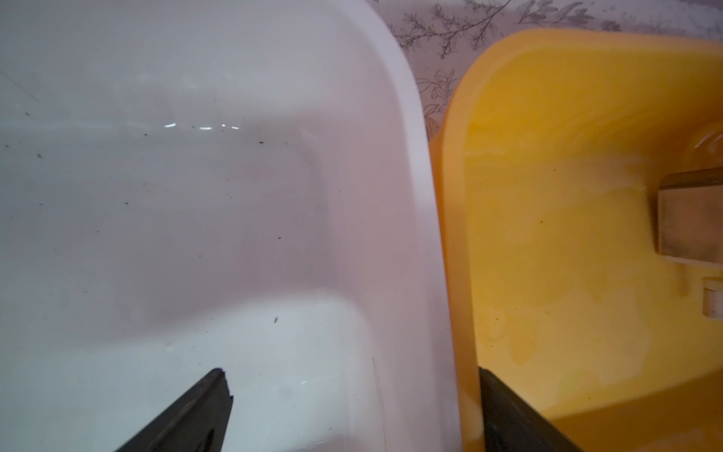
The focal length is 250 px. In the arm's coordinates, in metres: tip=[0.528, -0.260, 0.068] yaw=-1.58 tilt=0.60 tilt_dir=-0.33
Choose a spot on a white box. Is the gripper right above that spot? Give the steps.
White box: at (156, 196)
Where the gripper would land: (336, 338)
Offset right in the picture ≈ -0.091 m
Offset up in the picture ≈ 0.069 m
Picture right, in the arm's axes = (cos(yaw), sin(yaw)) = (cos(-1.58), sin(-1.58)) = (-0.009, -1.000)
Picture up, in the arm's axes = (-sin(yaw), cos(yaw)) = (1.000, -0.009)
Move = offset right × picture right + offset up × picture up = -0.091 × (-0.009, -1.000) + 0.069 × (1.000, -0.009) = (0.070, 0.090) m
Goal = tip + move = (0.528, -0.260) + (0.070, 0.090) = (0.598, -0.170) m
Distance to move = √(0.070² + 0.090²) = 0.114 m
Lined up (within 0.02 m)? 0.114 ≥ 0.02, so no
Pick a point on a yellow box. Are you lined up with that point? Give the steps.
Yellow box: at (548, 235)
Where the gripper would land: (336, 338)
Offset right in the picture ≈ 0.140 m
Offset up in the picture ≈ 0.055 m
Picture right, in the arm's axes = (cos(yaw), sin(yaw)) = (cos(-1.58), sin(-1.58)) = (-0.009, -1.000)
Picture up, in the arm's axes = (-sin(yaw), cos(yaw)) = (1.000, -0.009)
Move = offset right × picture right + offset up × picture up = 0.140 × (-0.009, -1.000) + 0.055 × (1.000, -0.009) = (0.054, -0.140) m
Goal = tip + move = (0.528, -0.260) + (0.054, -0.140) = (0.582, -0.400) m
Distance to move = √(0.054² + (-0.140)²) = 0.150 m
Lined up (within 0.02 m)? 0.150 ≥ 0.02, so no
